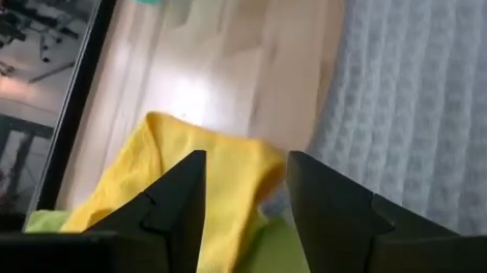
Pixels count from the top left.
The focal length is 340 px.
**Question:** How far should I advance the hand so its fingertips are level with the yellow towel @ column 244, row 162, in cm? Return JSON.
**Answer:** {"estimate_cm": 6.1}

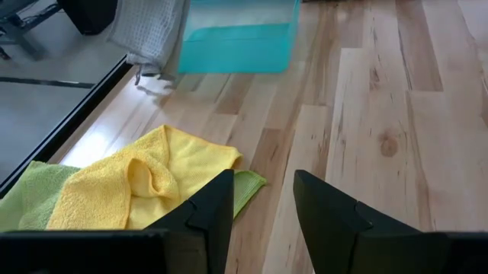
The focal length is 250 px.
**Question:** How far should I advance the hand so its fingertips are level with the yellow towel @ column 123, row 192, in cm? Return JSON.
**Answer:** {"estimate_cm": 14.3}

